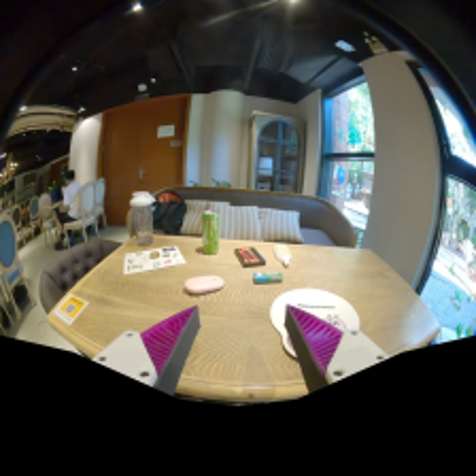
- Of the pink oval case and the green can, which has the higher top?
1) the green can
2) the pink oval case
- 1)
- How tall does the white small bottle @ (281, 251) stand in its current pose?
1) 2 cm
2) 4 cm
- 1)
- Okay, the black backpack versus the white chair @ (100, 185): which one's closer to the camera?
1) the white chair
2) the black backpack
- 2)
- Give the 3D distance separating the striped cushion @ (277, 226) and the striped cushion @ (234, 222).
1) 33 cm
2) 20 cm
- 1)
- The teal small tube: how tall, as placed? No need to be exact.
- 2 cm
